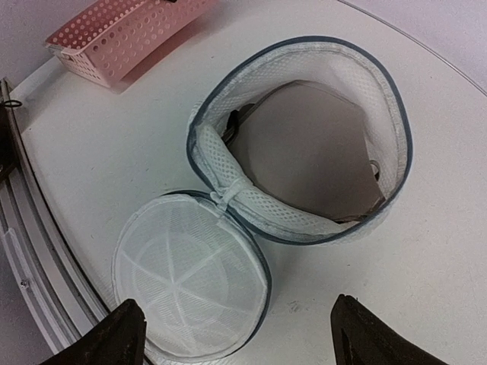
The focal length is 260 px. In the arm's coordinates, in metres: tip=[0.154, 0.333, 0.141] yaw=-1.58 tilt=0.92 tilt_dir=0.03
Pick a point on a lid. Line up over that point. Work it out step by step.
Lid: pixel (186, 277)
Spot straight below the gripper: (246, 309)
Error right in the picture ≈ -0.049 m
Error up in the picture ≈ 0.026 m
Picture right, in the arm's axes = (cos(yaw), sin(yaw)) = (cos(-1.58), sin(-1.58)) = (-0.009, -1.000)
Picture up, in the arm's axes = (-sin(yaw), cos(yaw)) = (1.000, -0.009)
Move = error right × picture right + error up × picture up = -0.049 × (-0.009, -1.000) + 0.026 × (1.000, -0.009) = (0.026, 0.049) m
Goal = tip + move = (0.154, 0.333) + (0.026, 0.049) = (0.180, 0.382) m
Distance to move = √(0.026² + 0.049²) = 0.055 m
Lined up to begin with (within 0.02 m)? 0.055 ≥ 0.02, so no
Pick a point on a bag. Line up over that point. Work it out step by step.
Bag: pixel (262, 207)
Spot straight below the gripper: (246, 309)
Error right in the picture ≈ 0.013 m
Error up in the picture ≈ 0.073 m
Picture right, in the arm's axes = (cos(yaw), sin(yaw)) = (cos(-1.58), sin(-1.58)) = (-0.009, -1.000)
Picture up, in the arm's axes = (-sin(yaw), cos(yaw)) = (1.000, -0.009)
Move = error right × picture right + error up × picture up = 0.013 × (-0.009, -1.000) + 0.073 × (1.000, -0.009) = (0.073, -0.014) m
Goal = tip + move = (0.154, 0.333) + (0.073, -0.014) = (0.227, 0.319) m
Distance to move = √(0.073² + (-0.014)²) = 0.074 m
Lined up to begin with (within 0.02 m)? 0.074 ≥ 0.02, so no
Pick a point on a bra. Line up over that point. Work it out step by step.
Bra: pixel (312, 144)
Spot straight below the gripper: (246, 309)
Error right in the picture ≈ 0.055 m
Error up in the picture ≈ 0.121 m
Picture right, in the arm's axes = (cos(yaw), sin(yaw)) = (cos(-1.58), sin(-1.58)) = (-0.009, -1.000)
Picture up, in the arm's axes = (-sin(yaw), cos(yaw)) = (1.000, -0.009)
Move = error right × picture right + error up × picture up = 0.055 × (-0.009, -1.000) + 0.121 × (1.000, -0.009) = (0.121, -0.056) m
Goal = tip + move = (0.154, 0.333) + (0.121, -0.056) = (0.275, 0.277) m
Distance to move = √(0.121² + (-0.056)²) = 0.133 m
Lined up to begin with (within 0.02 m)? 0.133 ≥ 0.02, so no
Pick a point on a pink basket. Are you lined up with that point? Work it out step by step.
Pink basket: pixel (114, 38)
Spot straight below the gripper: (246, 309)
Error right in the picture ≈ -0.176 m
Error up in the picture ≈ 0.320 m
Picture right, in the arm's axes = (cos(yaw), sin(yaw)) = (cos(-1.58), sin(-1.58)) = (-0.009, -1.000)
Picture up, in the arm's axes = (-sin(yaw), cos(yaw)) = (1.000, -0.009)
Move = error right × picture right + error up × picture up = -0.176 × (-0.009, -1.000) + 0.320 × (1.000, -0.009) = (0.322, 0.173) m
Goal = tip + move = (0.154, 0.333) + (0.322, 0.173) = (0.476, 0.506) m
Distance to move = √(0.322² + 0.173²) = 0.366 m
Lined up (within 0.02 m)? 0.366 ≥ 0.02, so no
